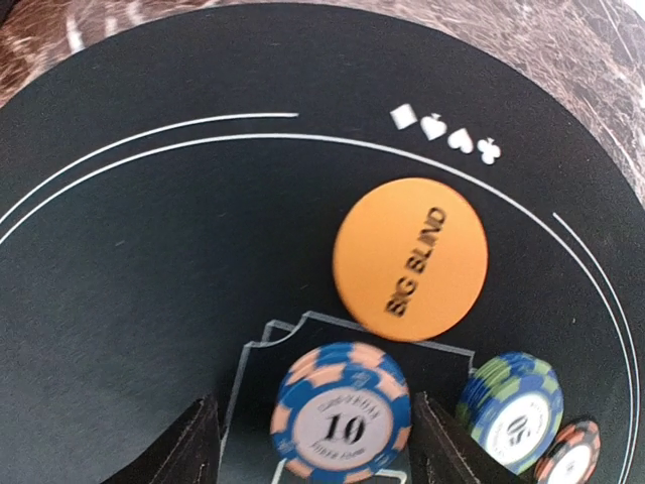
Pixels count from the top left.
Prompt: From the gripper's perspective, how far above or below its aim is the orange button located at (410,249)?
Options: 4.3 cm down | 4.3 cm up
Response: 4.3 cm up

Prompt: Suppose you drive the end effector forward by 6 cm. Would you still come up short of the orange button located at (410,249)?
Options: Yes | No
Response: No

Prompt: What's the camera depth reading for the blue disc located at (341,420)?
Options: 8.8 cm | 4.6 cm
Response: 8.8 cm

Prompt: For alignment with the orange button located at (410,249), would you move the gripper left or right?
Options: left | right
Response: right

